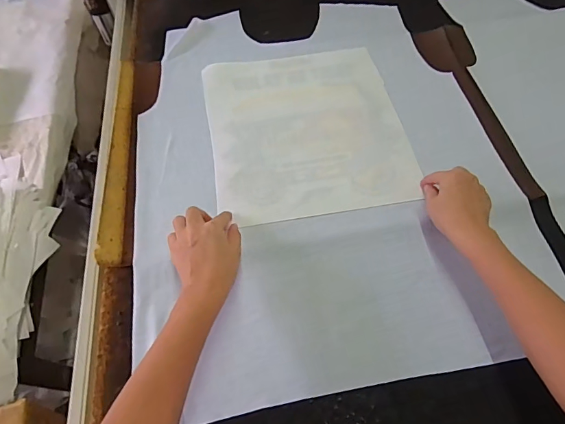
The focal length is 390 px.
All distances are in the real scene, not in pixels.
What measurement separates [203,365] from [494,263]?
34.8cm

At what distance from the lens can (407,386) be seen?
445 millimetres

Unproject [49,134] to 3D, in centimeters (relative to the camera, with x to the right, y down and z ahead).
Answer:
(-56.1, -18.8, 99.3)

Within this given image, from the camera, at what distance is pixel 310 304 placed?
1.611 ft

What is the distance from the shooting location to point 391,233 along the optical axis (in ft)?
1.761

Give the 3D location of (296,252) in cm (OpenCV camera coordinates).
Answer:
(2.0, 5.5, 52.9)

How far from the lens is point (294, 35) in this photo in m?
0.798

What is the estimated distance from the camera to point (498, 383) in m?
0.436

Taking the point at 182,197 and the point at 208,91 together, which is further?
the point at 208,91

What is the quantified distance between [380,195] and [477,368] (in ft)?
0.846

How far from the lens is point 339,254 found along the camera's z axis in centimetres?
52.5

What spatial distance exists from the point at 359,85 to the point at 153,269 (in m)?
0.461

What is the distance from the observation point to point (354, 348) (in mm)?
464

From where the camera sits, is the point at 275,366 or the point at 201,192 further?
the point at 201,192

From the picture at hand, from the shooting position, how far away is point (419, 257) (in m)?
0.524

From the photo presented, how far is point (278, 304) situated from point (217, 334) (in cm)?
8.1

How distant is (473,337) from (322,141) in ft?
1.172

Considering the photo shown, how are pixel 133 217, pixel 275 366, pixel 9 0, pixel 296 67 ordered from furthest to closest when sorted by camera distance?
pixel 9 0, pixel 296 67, pixel 133 217, pixel 275 366

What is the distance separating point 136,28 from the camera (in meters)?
0.815

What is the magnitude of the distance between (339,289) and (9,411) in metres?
0.531

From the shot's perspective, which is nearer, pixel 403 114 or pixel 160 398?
pixel 160 398

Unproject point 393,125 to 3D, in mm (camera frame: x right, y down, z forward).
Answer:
(186, -144, 644)

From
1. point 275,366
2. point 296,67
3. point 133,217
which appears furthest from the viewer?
point 296,67
